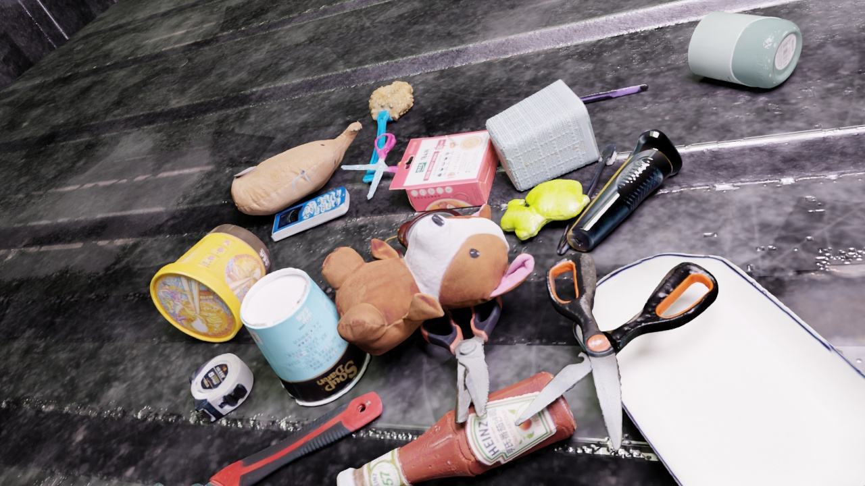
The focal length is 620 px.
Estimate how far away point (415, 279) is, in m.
0.56
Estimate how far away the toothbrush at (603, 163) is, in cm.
73.1
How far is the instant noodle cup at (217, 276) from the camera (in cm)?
79.0
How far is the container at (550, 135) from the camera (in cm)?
78.9
